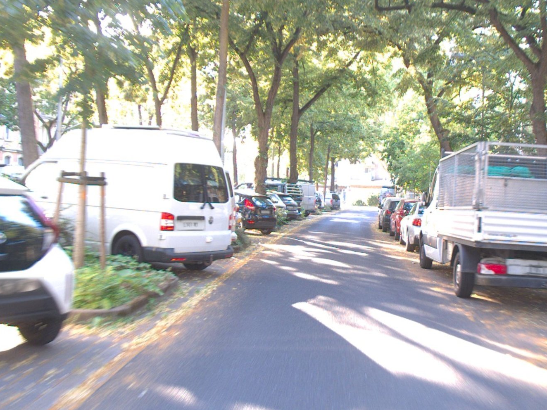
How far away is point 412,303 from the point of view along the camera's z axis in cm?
941

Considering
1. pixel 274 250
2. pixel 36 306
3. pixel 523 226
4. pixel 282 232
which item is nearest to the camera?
pixel 36 306

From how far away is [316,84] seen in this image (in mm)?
39296

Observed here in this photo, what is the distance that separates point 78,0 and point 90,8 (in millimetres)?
287

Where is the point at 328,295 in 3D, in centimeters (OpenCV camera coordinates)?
(83, 129, 1004)

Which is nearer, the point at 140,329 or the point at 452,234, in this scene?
the point at 140,329

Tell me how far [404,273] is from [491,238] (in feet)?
14.2

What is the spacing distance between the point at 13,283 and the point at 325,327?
11.2 ft

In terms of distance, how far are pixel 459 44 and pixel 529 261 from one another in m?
15.1

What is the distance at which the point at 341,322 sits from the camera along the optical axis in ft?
26.1

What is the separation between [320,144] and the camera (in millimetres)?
62721

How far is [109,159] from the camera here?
12028mm

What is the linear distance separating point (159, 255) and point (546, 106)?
636 inches

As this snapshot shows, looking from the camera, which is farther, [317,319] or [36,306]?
[317,319]

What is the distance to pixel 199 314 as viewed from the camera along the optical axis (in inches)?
329

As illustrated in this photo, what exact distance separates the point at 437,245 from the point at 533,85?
8.61 m

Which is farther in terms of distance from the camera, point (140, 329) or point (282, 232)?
point (282, 232)

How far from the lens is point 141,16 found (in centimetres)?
994

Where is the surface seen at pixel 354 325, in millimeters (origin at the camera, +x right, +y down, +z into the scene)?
(947, 1332, 7750)

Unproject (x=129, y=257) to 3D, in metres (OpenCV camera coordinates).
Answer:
(-2.31, 0.81, 11.02)

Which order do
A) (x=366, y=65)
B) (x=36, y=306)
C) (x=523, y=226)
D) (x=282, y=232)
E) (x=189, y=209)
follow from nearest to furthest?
(x=36, y=306) < (x=523, y=226) < (x=189, y=209) < (x=282, y=232) < (x=366, y=65)

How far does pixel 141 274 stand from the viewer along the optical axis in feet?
30.1

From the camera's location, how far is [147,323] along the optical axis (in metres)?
7.81
